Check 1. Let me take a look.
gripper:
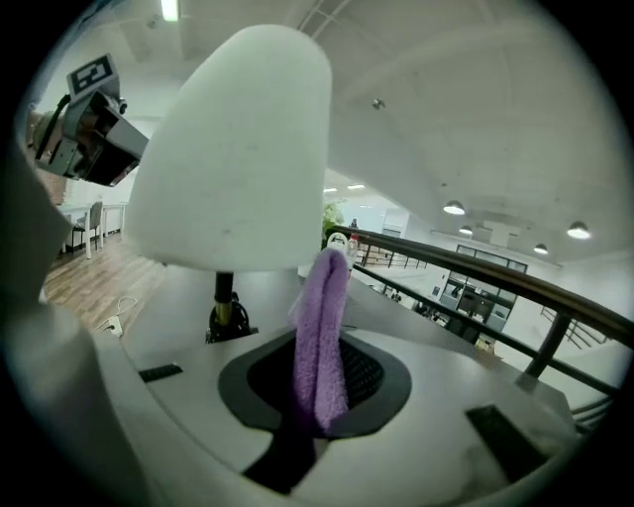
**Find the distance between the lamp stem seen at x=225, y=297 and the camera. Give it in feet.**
approximately 0.4 ft

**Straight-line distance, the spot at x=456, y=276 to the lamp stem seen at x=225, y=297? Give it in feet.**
approximately 25.7 ft

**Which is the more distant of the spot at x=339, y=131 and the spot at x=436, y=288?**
the spot at x=436, y=288

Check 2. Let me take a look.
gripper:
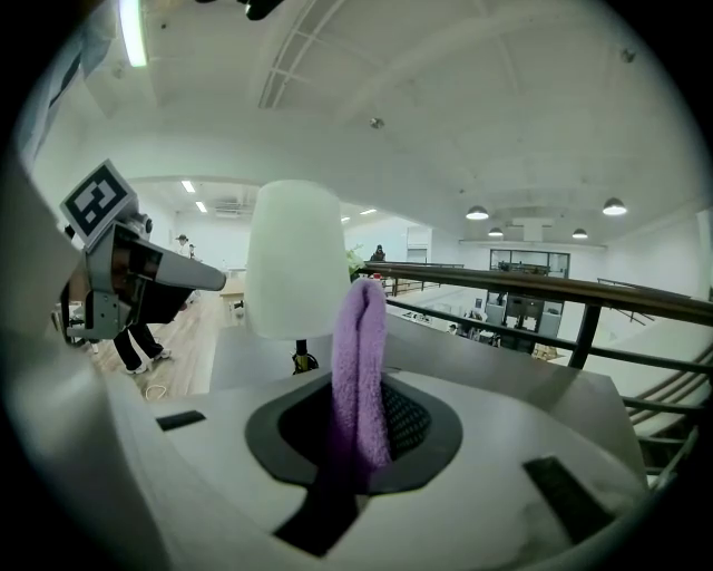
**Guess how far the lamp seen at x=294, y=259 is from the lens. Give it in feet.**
approximately 0.5 ft

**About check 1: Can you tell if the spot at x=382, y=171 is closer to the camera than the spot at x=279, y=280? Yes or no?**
no

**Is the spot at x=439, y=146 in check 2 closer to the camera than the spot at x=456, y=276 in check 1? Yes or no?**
yes

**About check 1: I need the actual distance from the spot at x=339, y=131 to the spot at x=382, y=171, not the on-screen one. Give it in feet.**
approximately 4.5 ft

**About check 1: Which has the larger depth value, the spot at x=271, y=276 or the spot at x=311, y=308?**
the spot at x=271, y=276

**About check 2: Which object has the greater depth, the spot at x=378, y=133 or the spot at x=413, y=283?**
the spot at x=413, y=283

